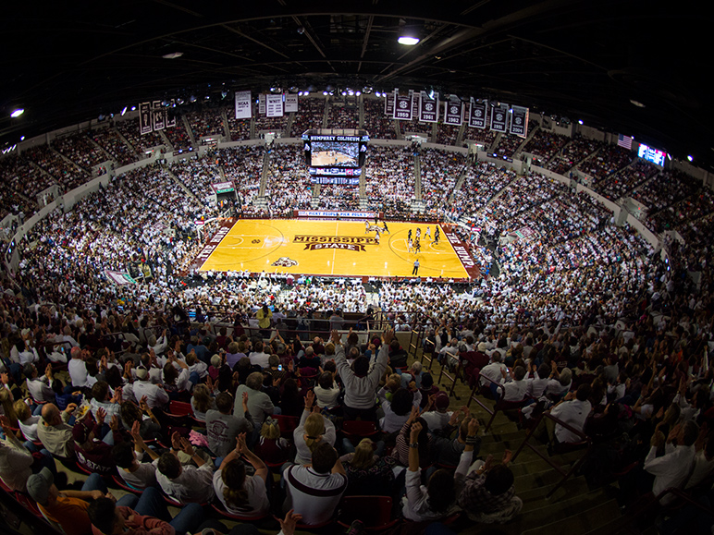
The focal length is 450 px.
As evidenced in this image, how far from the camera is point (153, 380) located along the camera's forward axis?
338 inches

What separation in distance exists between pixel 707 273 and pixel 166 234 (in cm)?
3919

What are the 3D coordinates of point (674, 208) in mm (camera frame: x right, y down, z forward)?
(23378, -4360, 33599)

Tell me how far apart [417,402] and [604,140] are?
45.4 m

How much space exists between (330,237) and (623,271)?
24.6m

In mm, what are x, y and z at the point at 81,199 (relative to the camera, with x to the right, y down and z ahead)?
(-25176, -6260, 40007)

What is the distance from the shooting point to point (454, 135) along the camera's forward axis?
55407mm

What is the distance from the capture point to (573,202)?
1645 inches

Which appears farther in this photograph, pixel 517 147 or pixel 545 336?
pixel 517 147

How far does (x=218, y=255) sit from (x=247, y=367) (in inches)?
1284

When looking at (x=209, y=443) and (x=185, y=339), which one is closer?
(x=209, y=443)

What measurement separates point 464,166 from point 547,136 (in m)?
9.14

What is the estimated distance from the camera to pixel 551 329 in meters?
18.6

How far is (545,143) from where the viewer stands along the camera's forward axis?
161ft

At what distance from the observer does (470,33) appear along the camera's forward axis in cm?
1260

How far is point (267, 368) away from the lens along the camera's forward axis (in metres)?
9.68

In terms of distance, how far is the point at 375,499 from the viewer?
5.26 meters

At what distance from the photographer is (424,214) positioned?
49037 millimetres

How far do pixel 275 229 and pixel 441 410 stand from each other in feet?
131

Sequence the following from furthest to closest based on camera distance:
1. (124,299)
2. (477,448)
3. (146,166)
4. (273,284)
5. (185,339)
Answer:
1. (146,166)
2. (273,284)
3. (124,299)
4. (185,339)
5. (477,448)

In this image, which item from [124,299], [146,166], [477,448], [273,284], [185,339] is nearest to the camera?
[477,448]

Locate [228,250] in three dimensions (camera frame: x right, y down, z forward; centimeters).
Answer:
(-1160, -150, 3997)

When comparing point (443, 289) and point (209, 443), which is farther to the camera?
point (443, 289)
